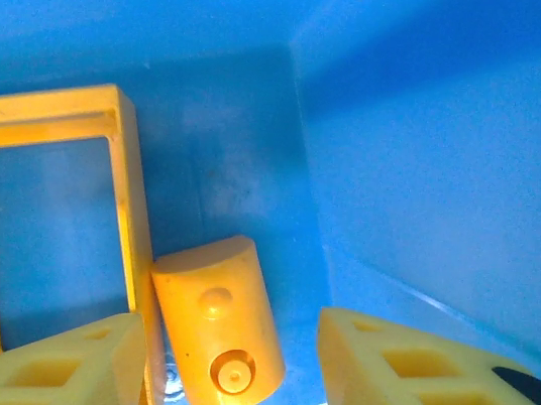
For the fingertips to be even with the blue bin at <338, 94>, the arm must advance 3.9cm.
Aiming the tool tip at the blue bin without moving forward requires 3.0cm to the right and 4.7cm up.
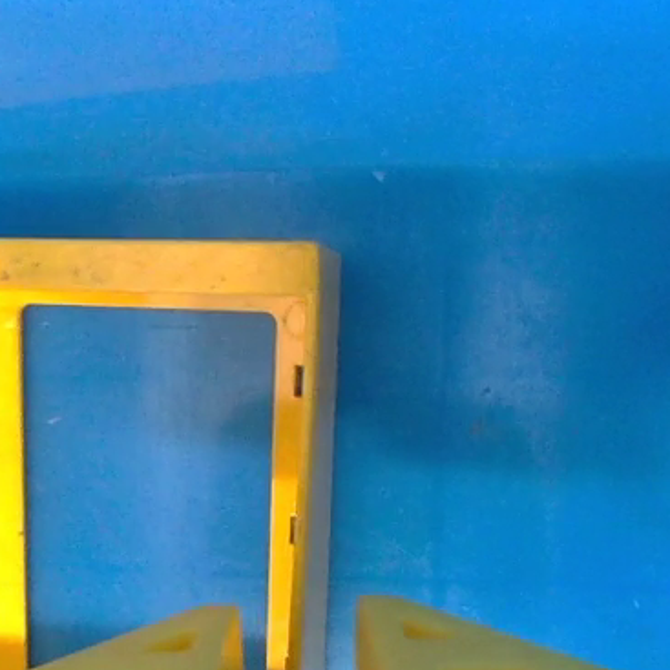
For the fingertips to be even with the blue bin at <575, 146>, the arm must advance 3.3cm.
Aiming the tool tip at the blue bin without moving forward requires 3.9cm to the right and 5.7cm up.
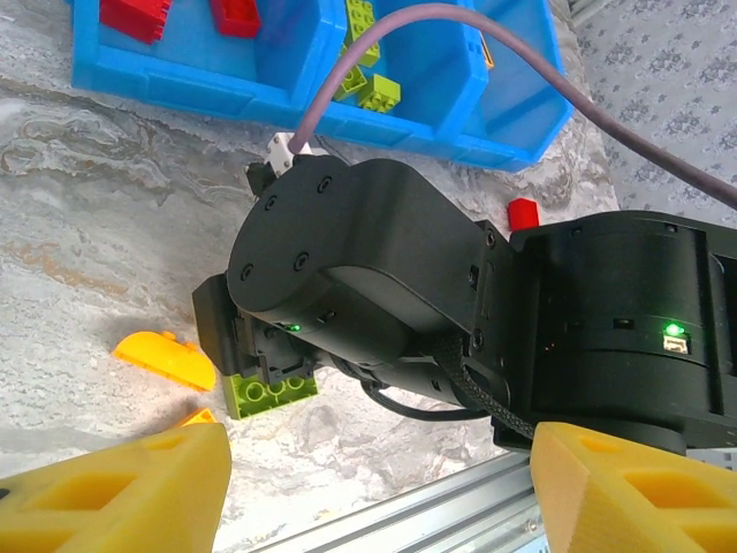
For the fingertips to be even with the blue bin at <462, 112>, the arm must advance 37.9cm.
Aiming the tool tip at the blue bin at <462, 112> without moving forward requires 7.7cm to the right and 2.9cm up.
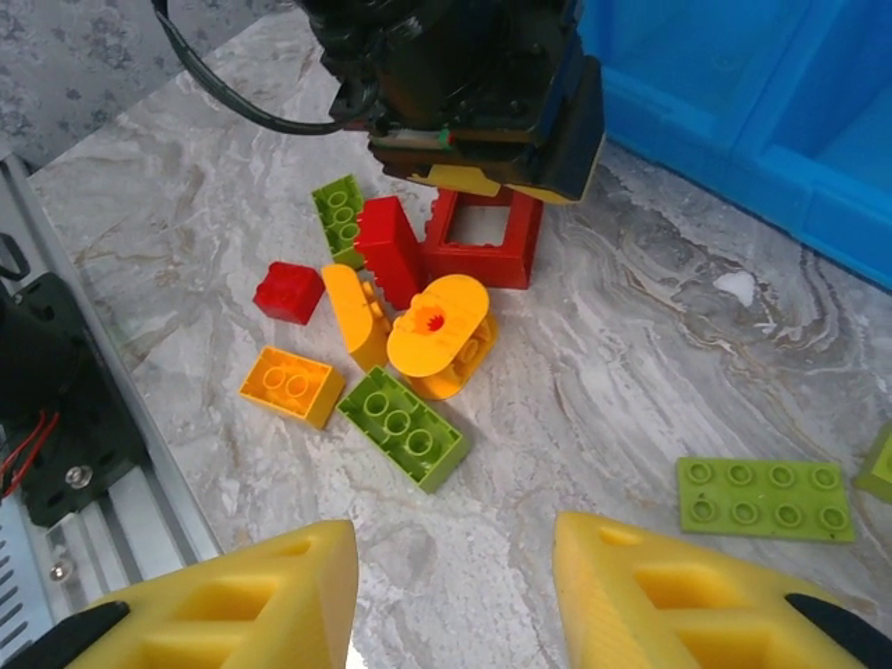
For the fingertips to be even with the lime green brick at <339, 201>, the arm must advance 29.8cm.
